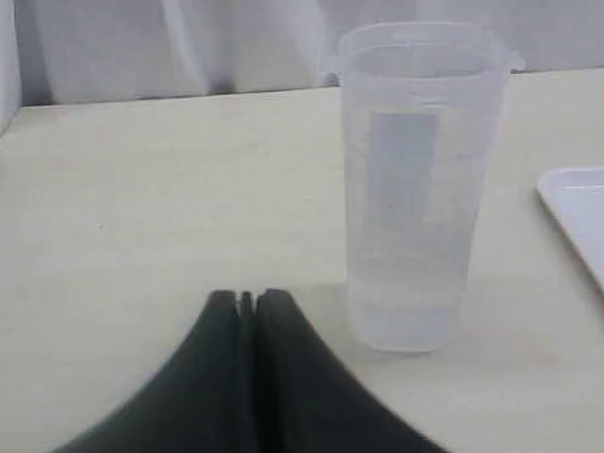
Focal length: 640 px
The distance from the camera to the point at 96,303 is 16 inches.
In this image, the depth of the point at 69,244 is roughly 18 inches.
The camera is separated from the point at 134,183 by 21 inches.
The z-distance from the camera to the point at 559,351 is 15 inches.
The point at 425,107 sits 11 inches from the camera.
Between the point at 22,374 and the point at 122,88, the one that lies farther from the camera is the point at 122,88.
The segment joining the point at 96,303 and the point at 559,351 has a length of 11 inches.
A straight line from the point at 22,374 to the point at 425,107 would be 10 inches long.
